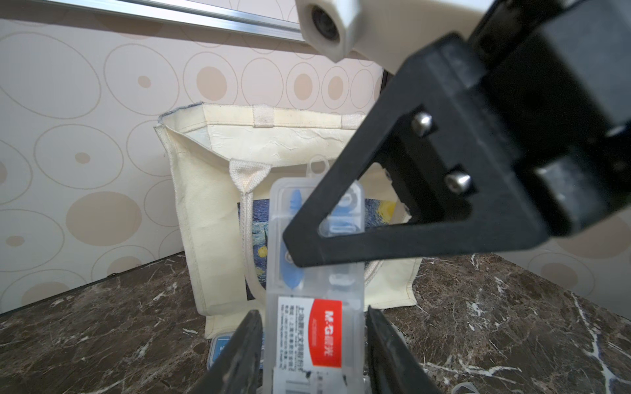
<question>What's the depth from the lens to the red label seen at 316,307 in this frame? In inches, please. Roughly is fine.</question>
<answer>4 in</answer>
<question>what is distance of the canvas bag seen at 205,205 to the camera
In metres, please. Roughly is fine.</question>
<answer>0.25 m</answer>
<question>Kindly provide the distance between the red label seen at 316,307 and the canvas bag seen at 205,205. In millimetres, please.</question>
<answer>200 mm</answer>
